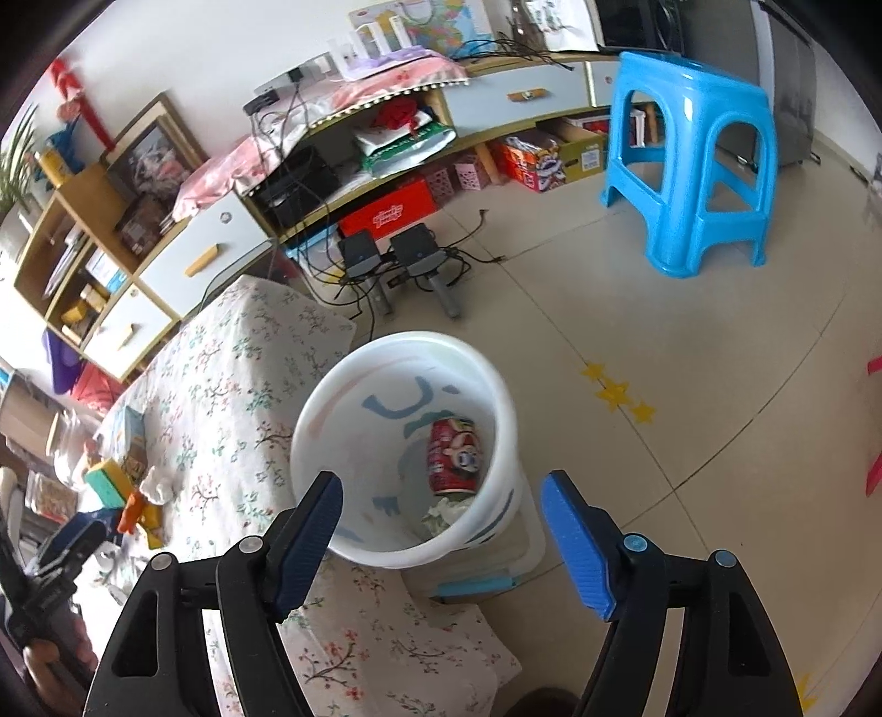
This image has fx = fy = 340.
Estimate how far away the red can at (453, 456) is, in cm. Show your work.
True span ≈ 6.1 cm
Opposite edges: (427, 458), (481, 454)
Apparent span = √((481 - 427)² + (458 - 454)²) = 54 px
Distance from the camera = focal length · true span / apparent span = 340 · 6.1 / 54 = 38.4 cm
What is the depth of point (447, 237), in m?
0.848
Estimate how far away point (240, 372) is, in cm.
32.6
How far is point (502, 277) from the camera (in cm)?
71.9
